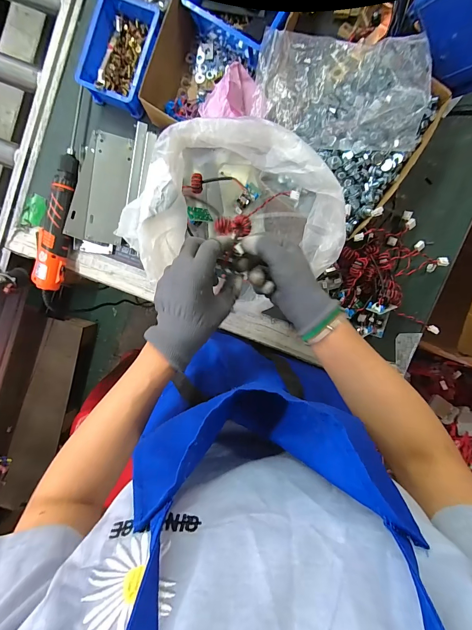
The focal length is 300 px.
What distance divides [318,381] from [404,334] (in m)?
0.210

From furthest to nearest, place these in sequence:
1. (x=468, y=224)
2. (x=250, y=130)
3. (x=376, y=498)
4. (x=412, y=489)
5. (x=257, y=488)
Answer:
(x=468, y=224), (x=250, y=130), (x=412, y=489), (x=257, y=488), (x=376, y=498)

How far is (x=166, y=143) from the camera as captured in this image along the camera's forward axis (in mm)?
369

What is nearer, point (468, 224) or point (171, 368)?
point (171, 368)

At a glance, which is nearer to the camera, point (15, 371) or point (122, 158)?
point (122, 158)

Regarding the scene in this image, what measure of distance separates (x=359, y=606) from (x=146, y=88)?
2.020ft

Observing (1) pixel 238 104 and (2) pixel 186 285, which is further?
(1) pixel 238 104

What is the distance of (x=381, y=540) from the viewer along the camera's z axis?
0.177 metres

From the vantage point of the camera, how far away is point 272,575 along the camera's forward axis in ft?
0.512

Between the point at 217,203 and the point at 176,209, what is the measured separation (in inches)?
3.33

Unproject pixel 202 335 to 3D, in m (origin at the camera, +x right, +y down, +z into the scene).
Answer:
(-0.037, 0.022, 0.324)

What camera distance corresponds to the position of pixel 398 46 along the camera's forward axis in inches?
15.73

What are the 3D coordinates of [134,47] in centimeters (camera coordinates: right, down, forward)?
(-16.8, -44.3, 49.5)

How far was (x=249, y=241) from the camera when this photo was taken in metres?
0.358

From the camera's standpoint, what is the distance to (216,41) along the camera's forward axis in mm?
498

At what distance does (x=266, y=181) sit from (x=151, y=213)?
0.637 ft

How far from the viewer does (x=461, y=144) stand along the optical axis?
0.516 meters

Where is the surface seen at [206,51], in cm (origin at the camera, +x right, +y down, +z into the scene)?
(-5.0, -44.5, 50.4)

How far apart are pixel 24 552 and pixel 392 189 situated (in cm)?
59.6

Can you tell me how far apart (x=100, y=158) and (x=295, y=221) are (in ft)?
1.134

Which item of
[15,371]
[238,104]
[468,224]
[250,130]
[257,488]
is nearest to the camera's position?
[257,488]

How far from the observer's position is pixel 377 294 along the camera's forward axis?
49.2cm

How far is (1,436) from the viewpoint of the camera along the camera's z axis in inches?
49.59
